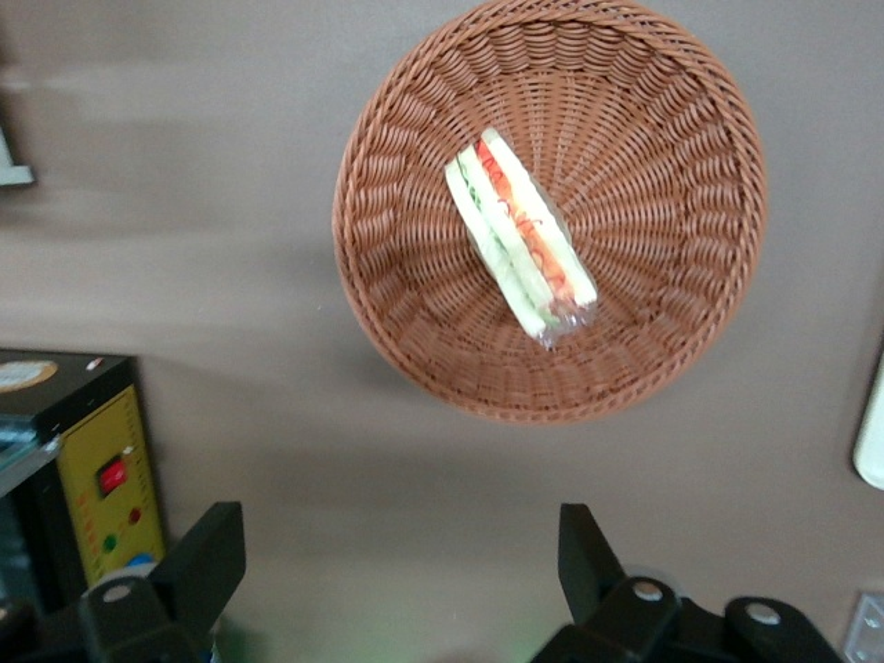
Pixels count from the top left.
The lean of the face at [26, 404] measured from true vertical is 2°.
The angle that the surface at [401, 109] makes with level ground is 62°.
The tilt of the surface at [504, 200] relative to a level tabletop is 44°.
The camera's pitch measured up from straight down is 20°.
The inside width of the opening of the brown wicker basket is 27.3 cm.
